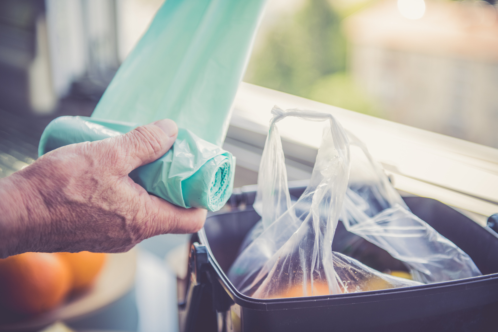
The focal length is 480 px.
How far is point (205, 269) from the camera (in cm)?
42.5
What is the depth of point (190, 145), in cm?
44.4
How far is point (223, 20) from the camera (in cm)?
52.5
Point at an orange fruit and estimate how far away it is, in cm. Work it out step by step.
Location: (83, 267)
Edge pixels: (57, 253), (97, 274)
Span in pixels = √((97 - 57)² + (274 - 253)²) = 45 px
Physical span ≈ 6.0 cm
Depth = focal length × physical span / span in pixels = 480 × 6.0 / 45 = 64.0 cm
